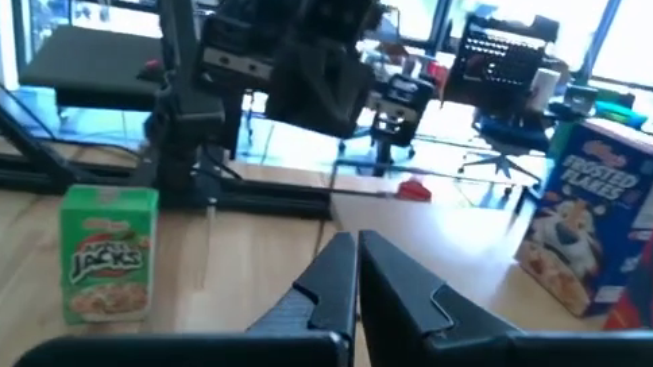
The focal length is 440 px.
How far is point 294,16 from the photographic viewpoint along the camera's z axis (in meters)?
0.35

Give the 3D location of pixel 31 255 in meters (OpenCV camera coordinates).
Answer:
(-0.319, 0.078, 0.466)

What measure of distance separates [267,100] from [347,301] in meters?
0.26

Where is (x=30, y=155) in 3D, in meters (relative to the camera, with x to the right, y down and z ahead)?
(-0.382, -0.036, 0.552)

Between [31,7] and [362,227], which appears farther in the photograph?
[31,7]

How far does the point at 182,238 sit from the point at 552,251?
1.371 ft

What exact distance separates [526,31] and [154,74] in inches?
76.76

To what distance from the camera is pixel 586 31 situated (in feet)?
13.05

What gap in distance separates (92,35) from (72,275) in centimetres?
99.6

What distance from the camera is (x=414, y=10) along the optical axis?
372.4 cm

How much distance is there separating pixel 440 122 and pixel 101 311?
3.50 metres

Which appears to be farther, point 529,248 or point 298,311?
point 529,248

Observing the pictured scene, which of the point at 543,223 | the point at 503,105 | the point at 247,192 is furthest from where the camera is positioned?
the point at 503,105

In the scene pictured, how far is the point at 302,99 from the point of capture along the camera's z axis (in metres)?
0.30

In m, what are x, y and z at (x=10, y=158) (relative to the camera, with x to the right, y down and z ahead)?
(-0.436, -0.034, 0.588)

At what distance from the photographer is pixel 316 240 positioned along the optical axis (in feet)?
2.01

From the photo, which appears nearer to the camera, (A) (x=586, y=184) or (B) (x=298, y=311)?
(B) (x=298, y=311)

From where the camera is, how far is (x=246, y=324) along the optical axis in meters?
0.44

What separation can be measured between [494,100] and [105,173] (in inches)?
85.86

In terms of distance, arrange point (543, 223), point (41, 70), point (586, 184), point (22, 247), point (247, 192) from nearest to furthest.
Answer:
point (586, 184), point (543, 223), point (22, 247), point (247, 192), point (41, 70)

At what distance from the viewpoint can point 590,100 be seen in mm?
2813

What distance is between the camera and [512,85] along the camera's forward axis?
2.35 m

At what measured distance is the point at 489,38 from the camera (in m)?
2.21
